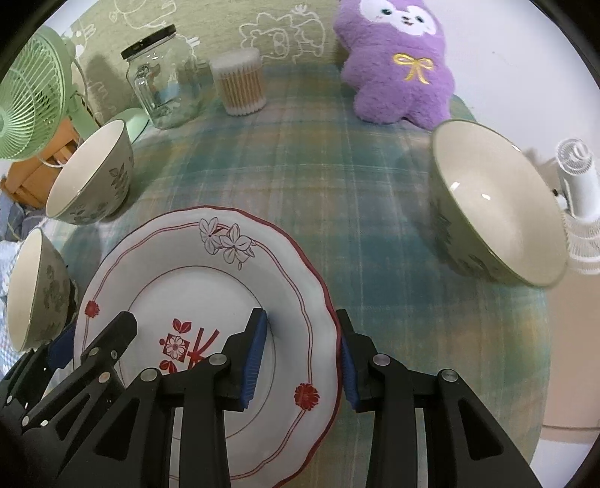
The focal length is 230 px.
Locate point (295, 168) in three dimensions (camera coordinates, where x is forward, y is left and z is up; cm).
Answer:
(18.8, 0.2, 7.5)

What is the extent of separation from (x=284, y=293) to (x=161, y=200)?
0.163 m

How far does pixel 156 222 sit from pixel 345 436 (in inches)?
7.19

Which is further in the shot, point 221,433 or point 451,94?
point 451,94

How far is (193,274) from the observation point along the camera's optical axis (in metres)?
0.140

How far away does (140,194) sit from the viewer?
0.647 ft

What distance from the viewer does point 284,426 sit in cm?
7.9

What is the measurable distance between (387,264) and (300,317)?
8.0 cm

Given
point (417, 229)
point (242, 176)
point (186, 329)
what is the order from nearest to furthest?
1. point (186, 329)
2. point (417, 229)
3. point (242, 176)

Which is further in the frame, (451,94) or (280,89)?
(280,89)

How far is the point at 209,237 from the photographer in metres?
0.134

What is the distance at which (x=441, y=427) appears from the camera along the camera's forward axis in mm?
45

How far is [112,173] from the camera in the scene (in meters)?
0.142

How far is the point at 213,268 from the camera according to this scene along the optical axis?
13.9cm

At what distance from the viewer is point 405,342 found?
129 mm

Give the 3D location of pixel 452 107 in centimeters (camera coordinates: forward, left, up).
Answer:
(22.6, -22.4, 21.6)

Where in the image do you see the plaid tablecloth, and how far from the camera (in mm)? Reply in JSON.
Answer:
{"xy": [337, 187], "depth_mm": 177}

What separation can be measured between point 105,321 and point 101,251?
106mm
